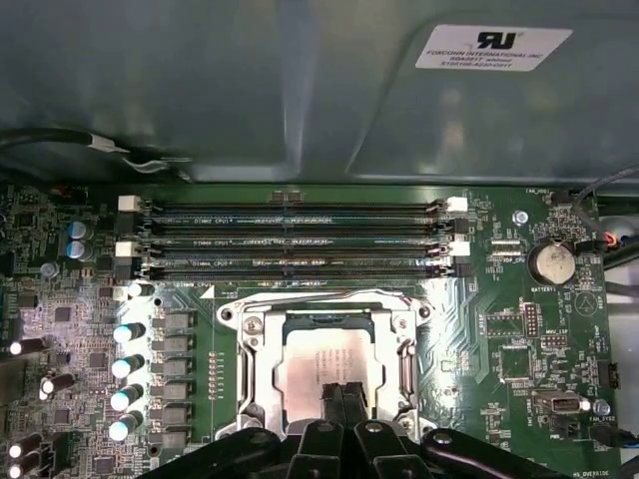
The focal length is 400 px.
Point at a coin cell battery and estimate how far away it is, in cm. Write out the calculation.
Pixel: (549, 263)
Opposite edges: (528, 264), (575, 264)
Span in pixels = 575 - 528 = 47 px
Real span ≈ 2.3 cm
Depth = focal length * real span / span in pixels = 400 * 2.3 / 47 = 19.6 cm
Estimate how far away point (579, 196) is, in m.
0.189
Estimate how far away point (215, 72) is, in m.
0.104
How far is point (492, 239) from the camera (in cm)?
20.1
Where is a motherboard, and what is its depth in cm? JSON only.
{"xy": [500, 329], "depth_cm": 19.6}
